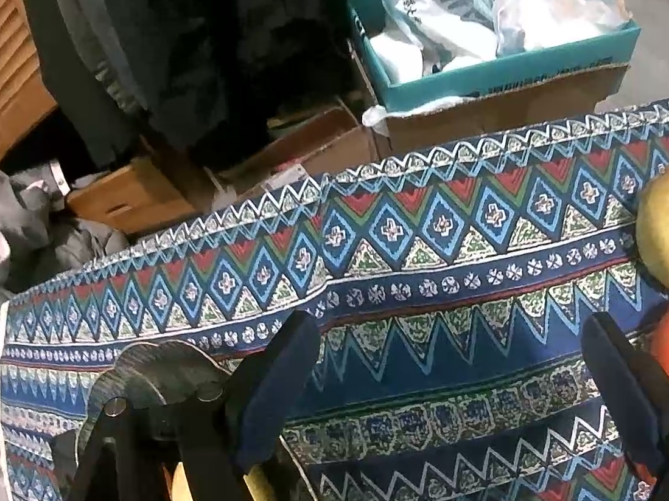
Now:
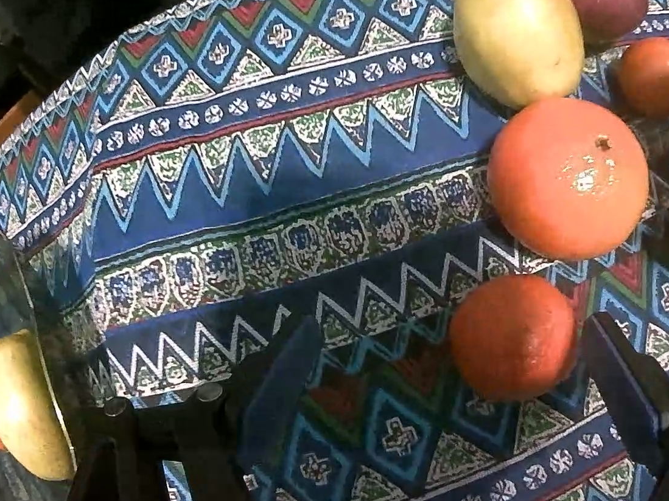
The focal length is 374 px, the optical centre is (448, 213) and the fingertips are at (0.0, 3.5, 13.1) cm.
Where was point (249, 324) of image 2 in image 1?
[497, 452]
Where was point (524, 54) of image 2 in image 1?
out of view
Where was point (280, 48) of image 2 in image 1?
[498, 228]
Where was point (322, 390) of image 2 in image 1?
[547, 493]
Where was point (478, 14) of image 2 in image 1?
[665, 227]
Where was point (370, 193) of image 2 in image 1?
[580, 357]
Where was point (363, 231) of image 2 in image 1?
[576, 384]
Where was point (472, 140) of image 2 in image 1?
[643, 312]
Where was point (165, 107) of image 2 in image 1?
[402, 272]
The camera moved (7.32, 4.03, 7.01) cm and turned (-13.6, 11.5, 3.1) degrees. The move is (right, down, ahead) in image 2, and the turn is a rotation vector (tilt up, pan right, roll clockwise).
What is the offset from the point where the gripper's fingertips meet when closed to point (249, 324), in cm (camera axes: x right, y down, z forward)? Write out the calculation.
Match in image 1: (497, 452)
Lens distortion: too large to triangulate
Depth by eye: about 12.7 cm
Right of the camera: about -7.8 cm
Down from the camera: about 4.3 cm
From the fingertips = (right, down, depth) - fingertips = (-7.8, 4.3, 12.7) - (0.0, 3.5, 13.1) = (-7.8, 0.8, -0.4) cm
Is that point where the fingertips would close? no
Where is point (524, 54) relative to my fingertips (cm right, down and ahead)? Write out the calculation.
Match in image 1: out of view, so can't triangulate
Depth by eye: about 14.3 cm
Right of the camera: about 3.1 cm
Down from the camera: about -6.6 cm
From the fingertips = (right, down, depth) - fingertips = (3.1, -6.6, 14.3) - (0.0, 3.5, 13.1) = (3.1, -10.1, 1.2) cm
Is that point where the fingertips would close? no
